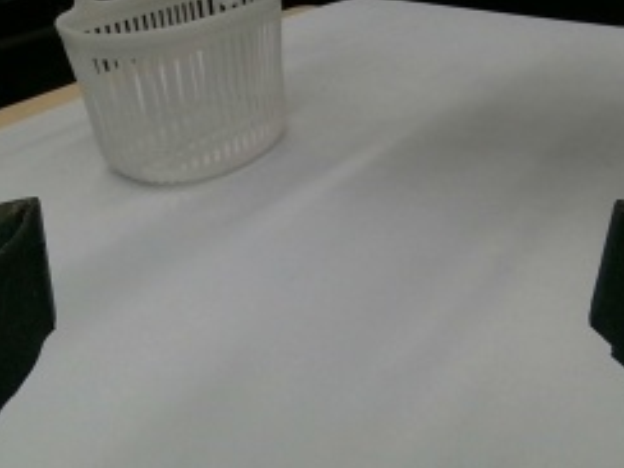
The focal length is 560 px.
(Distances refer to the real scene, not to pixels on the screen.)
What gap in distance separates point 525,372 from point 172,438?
131 mm

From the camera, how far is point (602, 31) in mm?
552

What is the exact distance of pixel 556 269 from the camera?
10.20 inches

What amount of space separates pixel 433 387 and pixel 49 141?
0.325 m

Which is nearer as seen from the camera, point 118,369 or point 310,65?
point 118,369

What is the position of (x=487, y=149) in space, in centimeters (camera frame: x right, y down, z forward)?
(11.1, -5.4, 35.7)

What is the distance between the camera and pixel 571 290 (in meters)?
0.247

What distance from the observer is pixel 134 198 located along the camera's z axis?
0.324 metres

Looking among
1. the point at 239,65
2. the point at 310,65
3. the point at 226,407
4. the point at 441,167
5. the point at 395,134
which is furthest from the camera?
the point at 310,65

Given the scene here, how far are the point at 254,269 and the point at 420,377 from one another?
0.311ft

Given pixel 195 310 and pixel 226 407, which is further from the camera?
pixel 195 310

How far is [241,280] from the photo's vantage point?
0.854 feet

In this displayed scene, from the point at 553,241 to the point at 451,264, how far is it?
2.15 inches

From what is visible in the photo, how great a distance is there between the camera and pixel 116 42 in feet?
0.918

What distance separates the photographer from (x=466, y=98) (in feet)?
1.397

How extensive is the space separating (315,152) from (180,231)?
11.2cm

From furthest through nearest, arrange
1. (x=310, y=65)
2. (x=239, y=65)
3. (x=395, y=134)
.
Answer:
(x=310, y=65) > (x=395, y=134) > (x=239, y=65)

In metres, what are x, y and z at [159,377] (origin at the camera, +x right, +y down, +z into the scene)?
(-0.059, 0.056, 0.214)

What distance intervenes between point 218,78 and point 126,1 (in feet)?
0.358

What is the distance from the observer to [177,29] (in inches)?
11.00

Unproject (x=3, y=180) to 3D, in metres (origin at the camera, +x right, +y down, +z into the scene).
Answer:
(-0.200, -0.035, 0.348)

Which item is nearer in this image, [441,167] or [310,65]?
[441,167]

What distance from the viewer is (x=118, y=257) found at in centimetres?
27.7
